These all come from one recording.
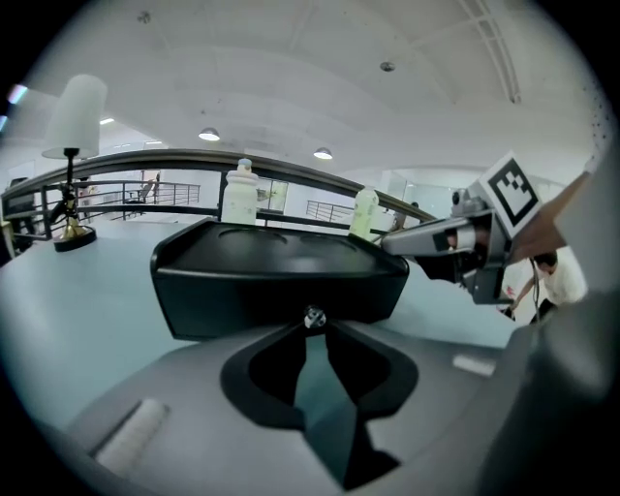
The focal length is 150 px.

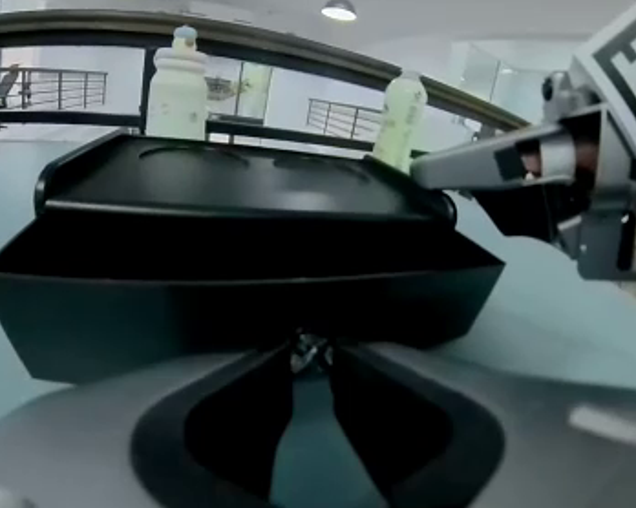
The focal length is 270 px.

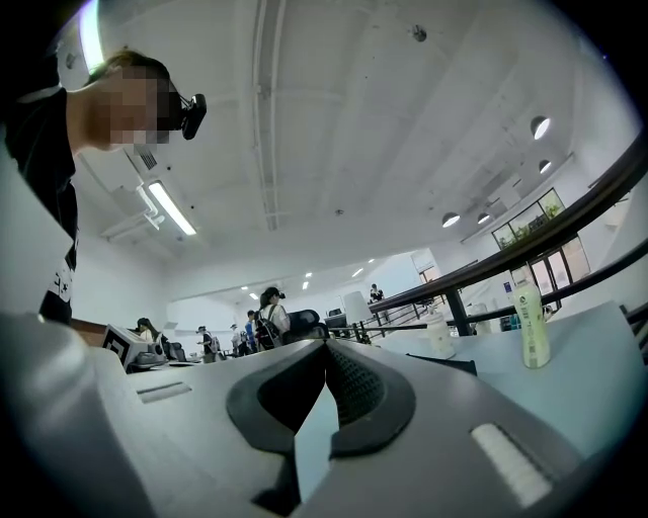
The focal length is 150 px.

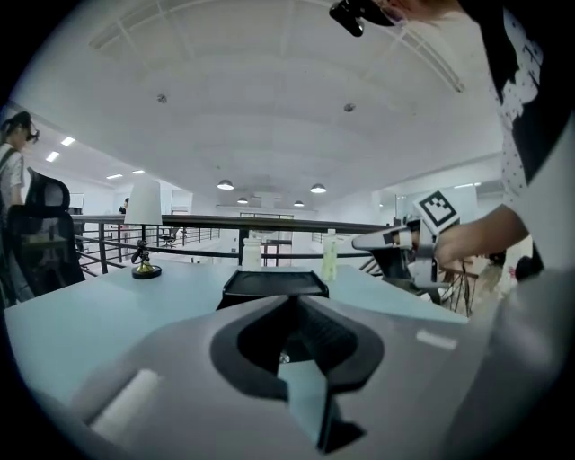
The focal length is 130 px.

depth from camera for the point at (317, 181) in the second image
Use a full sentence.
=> Measured from the camera, the point at (317, 181) in the second image is 0.18 m away.
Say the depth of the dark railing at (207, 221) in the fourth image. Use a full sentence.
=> The photo places the dark railing at (207, 221) in the fourth image at a depth of 0.74 m.
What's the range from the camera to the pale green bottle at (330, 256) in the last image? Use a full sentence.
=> The distance from the camera to the pale green bottle at (330, 256) in the last image is 0.54 m.
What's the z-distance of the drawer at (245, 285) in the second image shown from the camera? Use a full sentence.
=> The drawer at (245, 285) in the second image shown sits 0.11 m from the camera.
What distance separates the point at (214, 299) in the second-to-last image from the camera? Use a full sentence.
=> The camera sees the point at (214, 299) in the second-to-last image at a depth of 4.21 m.
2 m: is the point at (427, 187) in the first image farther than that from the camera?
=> yes
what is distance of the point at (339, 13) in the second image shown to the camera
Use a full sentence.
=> The distance between the camera and the point at (339, 13) in the second image shown comes out to 3.05 m.
